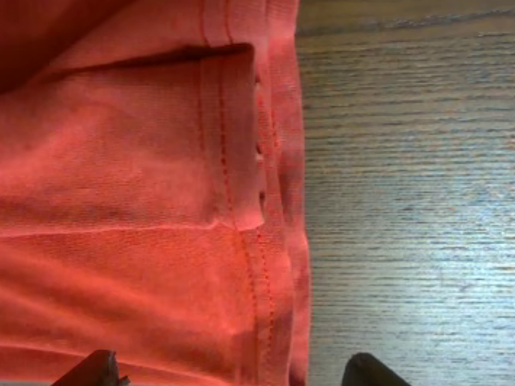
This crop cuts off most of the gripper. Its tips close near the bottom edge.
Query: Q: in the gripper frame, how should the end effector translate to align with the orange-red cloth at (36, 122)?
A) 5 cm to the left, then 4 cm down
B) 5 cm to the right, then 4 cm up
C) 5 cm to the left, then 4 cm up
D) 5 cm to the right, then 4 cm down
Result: C
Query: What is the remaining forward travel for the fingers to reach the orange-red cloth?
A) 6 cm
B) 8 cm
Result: A
